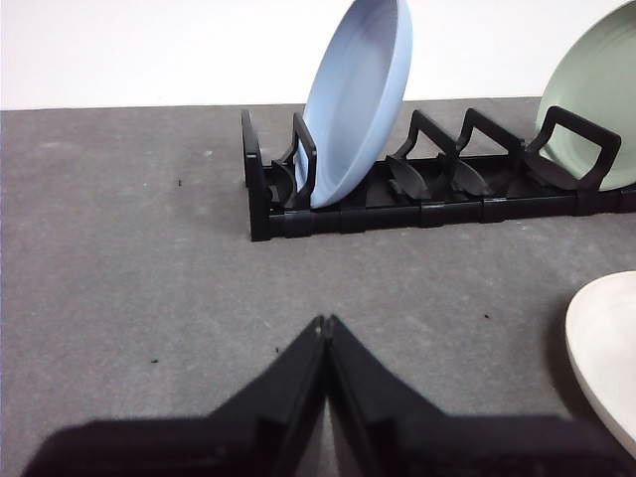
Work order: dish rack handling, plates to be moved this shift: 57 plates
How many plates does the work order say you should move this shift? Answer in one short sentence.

The work order says to move 57 plates.

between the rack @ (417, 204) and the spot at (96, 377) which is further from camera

The rack @ (417, 204)

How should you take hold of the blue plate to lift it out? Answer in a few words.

Grip the rim gently, lift upward.

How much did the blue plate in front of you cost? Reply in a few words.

Can't tell from the photo.

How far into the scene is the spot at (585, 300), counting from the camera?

29.3 centimetres

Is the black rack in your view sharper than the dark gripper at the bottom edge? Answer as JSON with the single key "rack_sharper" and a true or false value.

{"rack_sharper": true}

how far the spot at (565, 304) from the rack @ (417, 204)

14.6 centimetres

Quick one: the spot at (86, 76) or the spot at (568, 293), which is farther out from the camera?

The spot at (86, 76)

